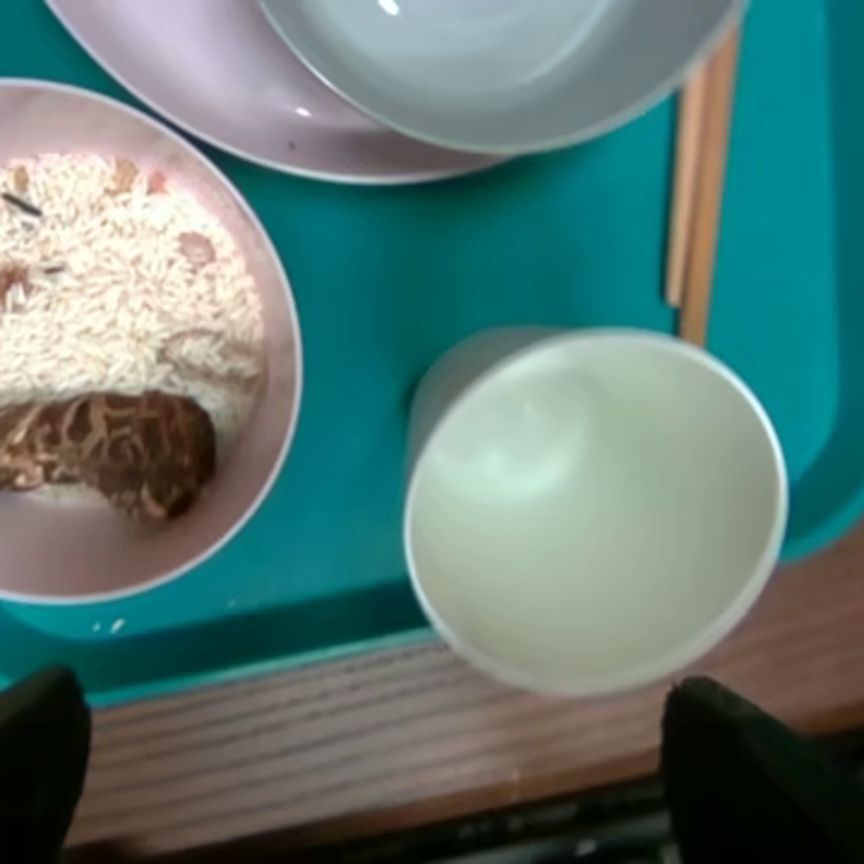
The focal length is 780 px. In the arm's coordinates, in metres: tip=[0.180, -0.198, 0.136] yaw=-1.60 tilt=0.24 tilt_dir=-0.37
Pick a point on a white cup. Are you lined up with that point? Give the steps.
White cup: pixel (594, 505)
Where the gripper would land: (337, 438)
Error right in the picture ≈ 0.064 m
Error up in the picture ≈ -0.008 m
Picture right, in the arm's axes = (cos(yaw), sin(yaw)) = (cos(-1.60), sin(-1.60)) = (-0.029, -1.000)
Picture up, in the arm's axes = (-sin(yaw), cos(yaw)) = (1.000, -0.029)
Move = error right * picture right + error up * picture up = 0.064 * (-0.029, -1.000) + (-0.008) * (1.000, -0.029) = (-0.010, -0.064) m
Target = tip + move = (0.180, -0.198) + (-0.010, -0.064) = (0.170, -0.262) m
Distance to move = sqrt((-0.010)^2 + (-0.064)^2) = 0.065 m
Lined up (within 0.02 m)? 0.065 >= 0.02, so no
